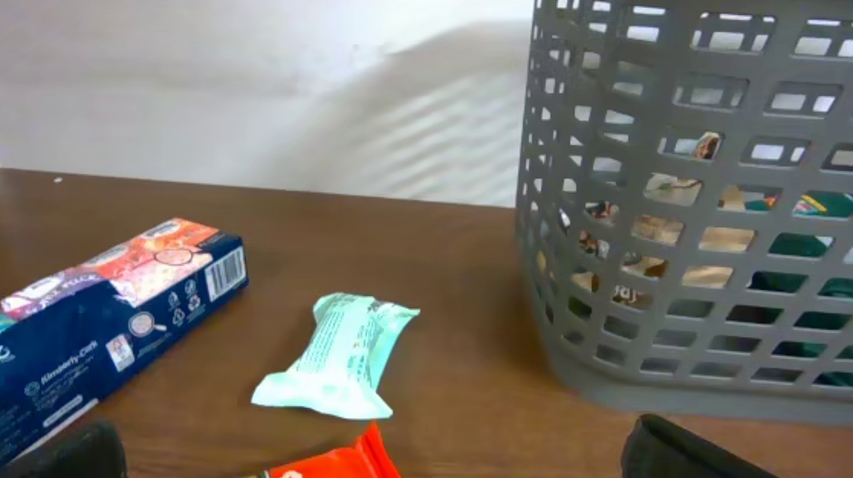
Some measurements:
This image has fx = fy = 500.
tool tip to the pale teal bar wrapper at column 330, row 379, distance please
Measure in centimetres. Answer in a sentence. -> The pale teal bar wrapper at column 330, row 379 lies roughly 21.1 cm from the fingertips.
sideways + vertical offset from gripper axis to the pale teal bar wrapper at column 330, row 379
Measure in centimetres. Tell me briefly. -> It's 3.2 cm to the left and 11.9 cm down.
